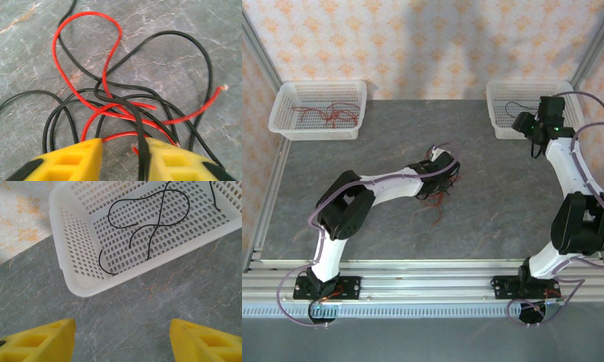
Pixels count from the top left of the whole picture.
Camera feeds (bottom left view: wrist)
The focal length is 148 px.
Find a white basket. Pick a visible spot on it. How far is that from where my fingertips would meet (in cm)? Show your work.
Where the fingertips would meet: pixel (123, 325), depth ≈ 9.3 cm
White basket: pixel (64, 256), depth ≈ 24.3 cm
Ahead = object depth - fingertip depth = 24.3 - 9.3 = 15.0 cm
Right of the fingertips ≈ -9.7 cm
Down from the fingertips ≈ -5.8 cm
Straight-line distance = √(ahead² + right² + down²) = √(15.0² + (-9.7)² + (-5.8)²) = 18.8 cm
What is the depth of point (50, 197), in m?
0.304
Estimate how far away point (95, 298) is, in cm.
31.9
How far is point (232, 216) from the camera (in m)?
0.274
